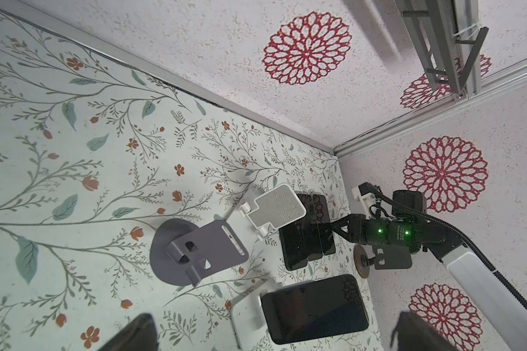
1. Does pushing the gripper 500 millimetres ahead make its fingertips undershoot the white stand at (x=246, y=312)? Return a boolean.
false
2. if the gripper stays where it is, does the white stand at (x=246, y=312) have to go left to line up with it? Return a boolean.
false
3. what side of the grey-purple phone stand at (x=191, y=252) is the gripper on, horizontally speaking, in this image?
right
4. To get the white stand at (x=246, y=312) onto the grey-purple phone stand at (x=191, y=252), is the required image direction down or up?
up
